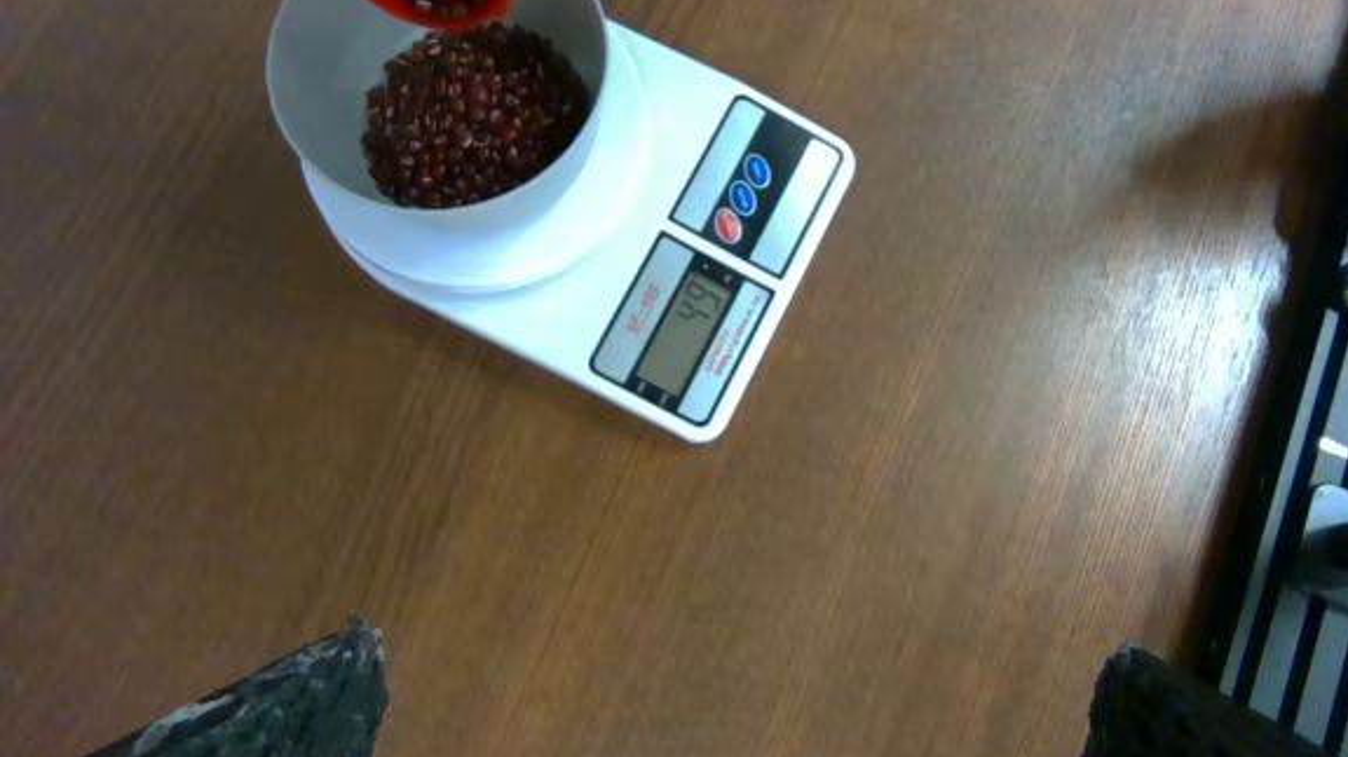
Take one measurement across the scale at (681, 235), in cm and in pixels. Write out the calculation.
True size ≈ 15.2 cm
Edge pixels: (494, 341), (645, 39)
Size in the image = √((645 - 494)² + (341 - 39)²) = 338 px
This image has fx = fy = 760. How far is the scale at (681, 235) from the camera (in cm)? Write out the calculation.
Depth = focal length · true size / size in the image = 760 · 15.2 / 338 = 34.2 cm
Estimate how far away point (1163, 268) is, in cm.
35.8
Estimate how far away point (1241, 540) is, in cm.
32.9
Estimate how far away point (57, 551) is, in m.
0.316
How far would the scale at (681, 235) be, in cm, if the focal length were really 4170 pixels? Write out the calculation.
Depth = focal length · true size / size in the image = 4170 · 15.2 / 338 = 187.5 cm
